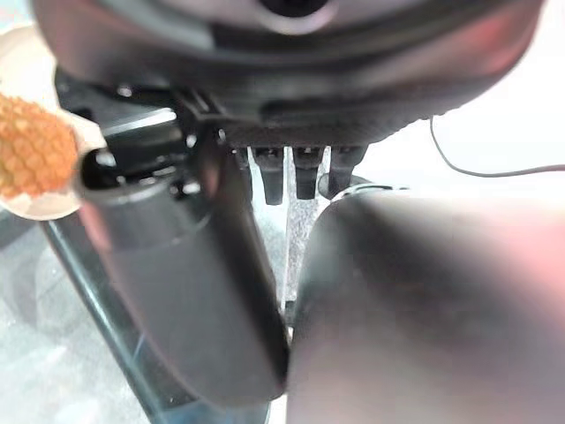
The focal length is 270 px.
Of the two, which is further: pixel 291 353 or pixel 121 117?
pixel 291 353

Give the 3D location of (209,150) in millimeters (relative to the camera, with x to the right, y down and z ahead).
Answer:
(-17, -17, 63)

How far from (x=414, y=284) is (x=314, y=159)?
2.47 inches

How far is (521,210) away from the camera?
0.331 ft

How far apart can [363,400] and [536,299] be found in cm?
4.9

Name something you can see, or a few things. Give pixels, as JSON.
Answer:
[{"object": "plate", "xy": [34, 208]}, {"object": "pineapple", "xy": [31, 146]}]

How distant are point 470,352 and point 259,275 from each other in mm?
62

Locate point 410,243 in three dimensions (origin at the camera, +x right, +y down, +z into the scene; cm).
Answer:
(4.8, 0.9, 9.6)

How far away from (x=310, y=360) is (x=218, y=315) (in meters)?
0.032

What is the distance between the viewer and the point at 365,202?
12.8 centimetres

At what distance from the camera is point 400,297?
0.077 m

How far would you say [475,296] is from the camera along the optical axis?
0.229 feet

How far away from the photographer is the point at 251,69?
50mm

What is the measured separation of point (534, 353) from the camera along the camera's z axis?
2.12 inches

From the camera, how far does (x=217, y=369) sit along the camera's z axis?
0.318 ft

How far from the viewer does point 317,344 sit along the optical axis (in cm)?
8.0

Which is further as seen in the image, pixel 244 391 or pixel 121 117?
pixel 244 391

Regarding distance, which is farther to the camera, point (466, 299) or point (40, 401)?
point (40, 401)
